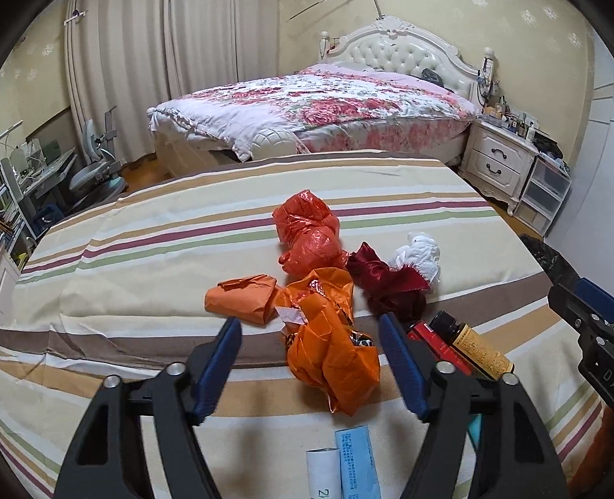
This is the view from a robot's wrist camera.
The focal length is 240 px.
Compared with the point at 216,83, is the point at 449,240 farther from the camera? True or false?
False
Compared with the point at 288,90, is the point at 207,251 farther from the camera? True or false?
False
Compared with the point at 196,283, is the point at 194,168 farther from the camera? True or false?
True
